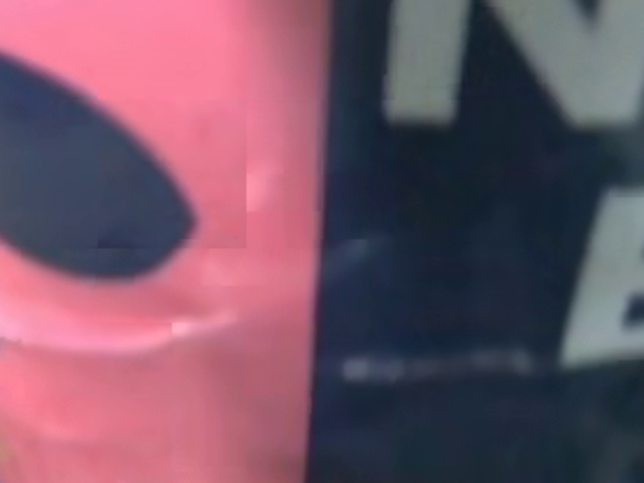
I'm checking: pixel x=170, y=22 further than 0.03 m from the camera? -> Yes
